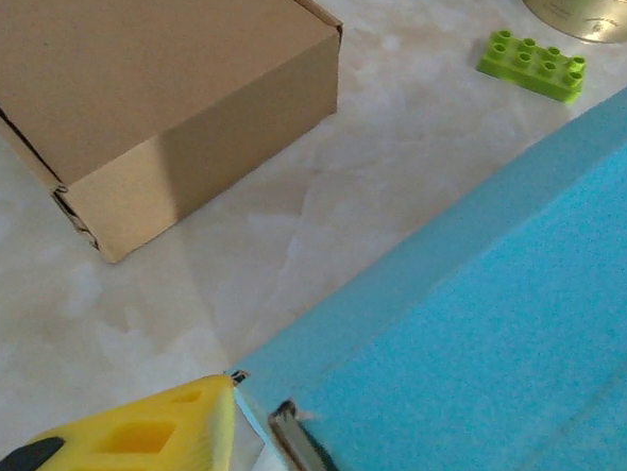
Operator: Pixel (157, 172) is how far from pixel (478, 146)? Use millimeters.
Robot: Somewhere around 177 millimeters.
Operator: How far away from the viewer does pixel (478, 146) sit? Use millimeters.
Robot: Maybe 244 millimeters.
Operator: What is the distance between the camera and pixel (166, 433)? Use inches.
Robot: It's roughly 3 inches from the lens.
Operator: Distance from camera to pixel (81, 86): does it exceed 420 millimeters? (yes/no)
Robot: no
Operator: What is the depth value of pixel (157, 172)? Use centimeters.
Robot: It's 17 centimeters away.
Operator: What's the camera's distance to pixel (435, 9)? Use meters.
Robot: That's 0.30 meters.
